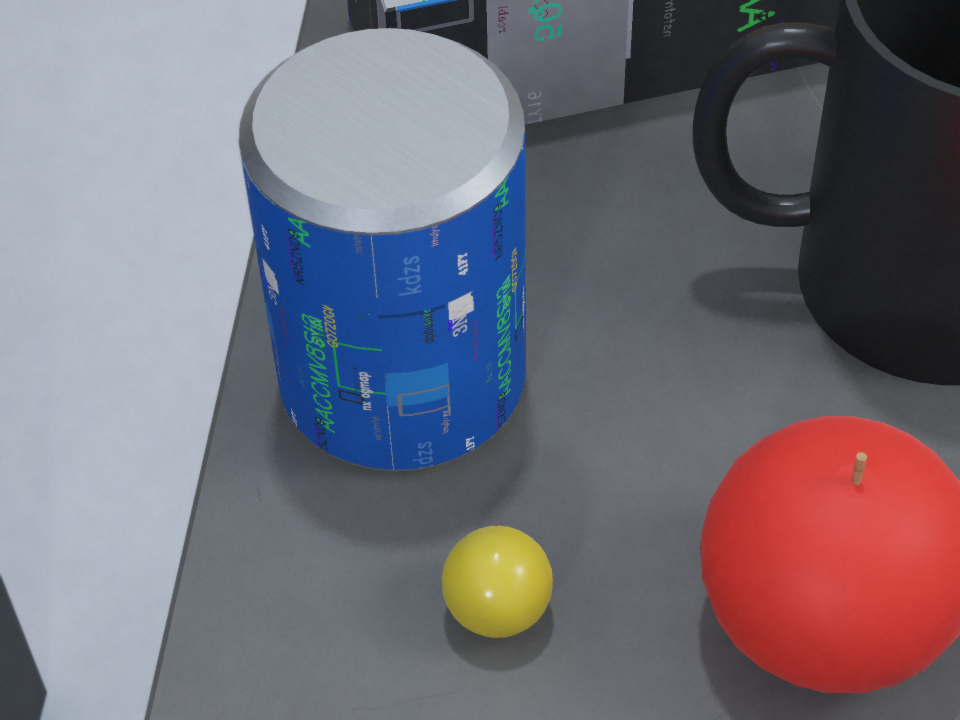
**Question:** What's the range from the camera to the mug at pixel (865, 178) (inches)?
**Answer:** about 21.3 in

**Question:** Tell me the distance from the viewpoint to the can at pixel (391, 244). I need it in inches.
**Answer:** about 19.2 in

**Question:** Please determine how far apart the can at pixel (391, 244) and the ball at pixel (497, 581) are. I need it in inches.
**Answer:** about 3.7 in

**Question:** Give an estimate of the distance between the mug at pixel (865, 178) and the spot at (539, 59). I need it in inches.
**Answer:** about 5.4 in

